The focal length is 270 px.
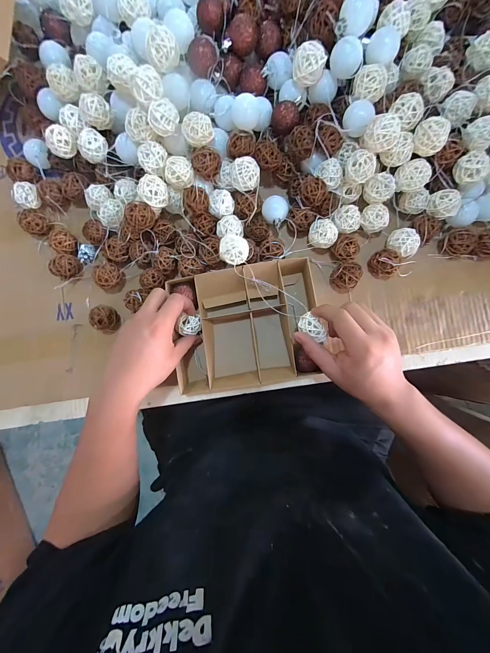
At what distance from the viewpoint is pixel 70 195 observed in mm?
405

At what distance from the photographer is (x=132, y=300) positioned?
0.39m

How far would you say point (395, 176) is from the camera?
37.1 centimetres

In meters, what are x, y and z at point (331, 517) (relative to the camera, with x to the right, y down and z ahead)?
(0.094, 0.208, 0.291)

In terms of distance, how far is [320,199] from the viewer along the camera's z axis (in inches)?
14.38

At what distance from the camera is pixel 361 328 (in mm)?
283

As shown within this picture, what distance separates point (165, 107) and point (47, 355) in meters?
0.39

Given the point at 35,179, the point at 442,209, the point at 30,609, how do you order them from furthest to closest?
1. the point at 35,179
2. the point at 442,209
3. the point at 30,609

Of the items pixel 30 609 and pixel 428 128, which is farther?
pixel 428 128

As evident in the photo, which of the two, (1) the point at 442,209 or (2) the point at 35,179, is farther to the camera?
(2) the point at 35,179

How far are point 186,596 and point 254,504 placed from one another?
111 millimetres

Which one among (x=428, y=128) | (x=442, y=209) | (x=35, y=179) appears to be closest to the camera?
(x=428, y=128)

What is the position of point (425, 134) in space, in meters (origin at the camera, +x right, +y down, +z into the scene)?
(0.226, -0.240, 0.334)

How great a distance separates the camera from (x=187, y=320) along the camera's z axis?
37.8 cm

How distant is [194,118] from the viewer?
0.34m

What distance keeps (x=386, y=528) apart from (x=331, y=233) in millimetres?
354

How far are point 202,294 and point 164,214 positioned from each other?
0.14 meters

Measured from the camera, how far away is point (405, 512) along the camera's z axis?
0.28 meters

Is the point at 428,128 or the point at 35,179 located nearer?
the point at 428,128

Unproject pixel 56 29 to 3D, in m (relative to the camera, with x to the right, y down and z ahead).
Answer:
(-0.269, -0.424, 0.381)

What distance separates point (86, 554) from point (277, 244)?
0.44 meters

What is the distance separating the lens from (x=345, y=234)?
38.9cm

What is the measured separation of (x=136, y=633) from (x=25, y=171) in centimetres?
56.6
